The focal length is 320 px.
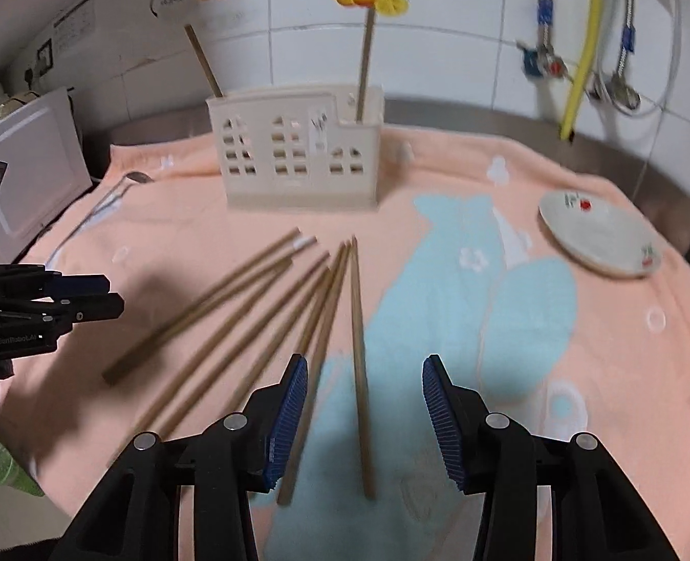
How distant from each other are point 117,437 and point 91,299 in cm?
9.9

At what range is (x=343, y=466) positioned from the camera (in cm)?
16.0

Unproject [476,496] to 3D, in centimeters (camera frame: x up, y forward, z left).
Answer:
(-12.4, 13.8, -7.4)

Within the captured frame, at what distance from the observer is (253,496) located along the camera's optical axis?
144 mm

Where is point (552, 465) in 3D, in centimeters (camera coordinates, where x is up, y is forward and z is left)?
(-4.8, 5.8, -5.3)

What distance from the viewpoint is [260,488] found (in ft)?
0.208

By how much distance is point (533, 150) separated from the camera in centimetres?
37.2

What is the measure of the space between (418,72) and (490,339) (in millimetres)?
367

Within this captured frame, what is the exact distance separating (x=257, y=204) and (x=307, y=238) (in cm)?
9.4

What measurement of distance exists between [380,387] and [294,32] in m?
0.463

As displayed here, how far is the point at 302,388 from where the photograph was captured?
0.110m

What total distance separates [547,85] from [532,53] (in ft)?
0.185

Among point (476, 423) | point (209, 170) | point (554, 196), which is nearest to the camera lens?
point (476, 423)

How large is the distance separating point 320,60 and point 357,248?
298 mm

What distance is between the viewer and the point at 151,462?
5.7 centimetres

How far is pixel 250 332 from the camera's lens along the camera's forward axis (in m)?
0.230

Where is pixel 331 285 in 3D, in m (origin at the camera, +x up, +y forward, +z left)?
(-0.004, 0.268, 0.011)

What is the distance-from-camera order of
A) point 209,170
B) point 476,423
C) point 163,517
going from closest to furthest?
point 163,517
point 476,423
point 209,170

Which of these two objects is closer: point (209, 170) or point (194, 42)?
point (194, 42)

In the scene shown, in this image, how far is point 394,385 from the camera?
0.199 metres

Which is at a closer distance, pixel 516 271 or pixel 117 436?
pixel 117 436

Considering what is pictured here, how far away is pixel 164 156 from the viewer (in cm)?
47.8

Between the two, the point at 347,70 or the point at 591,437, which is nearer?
the point at 591,437
